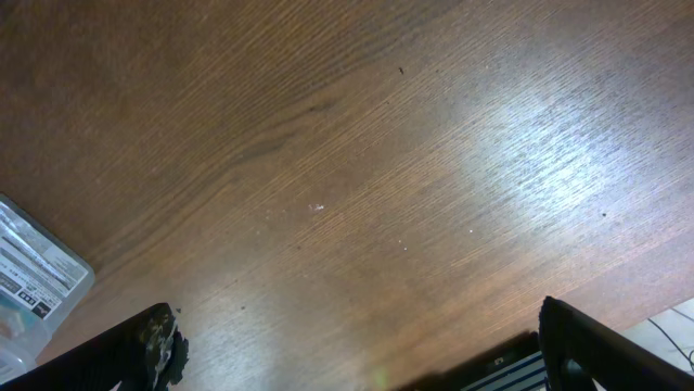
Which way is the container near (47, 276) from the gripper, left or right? Left
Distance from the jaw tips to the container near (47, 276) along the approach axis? About 14.3 cm
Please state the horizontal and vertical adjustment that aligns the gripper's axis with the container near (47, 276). Left by 22.8 cm, then down by 9.6 cm
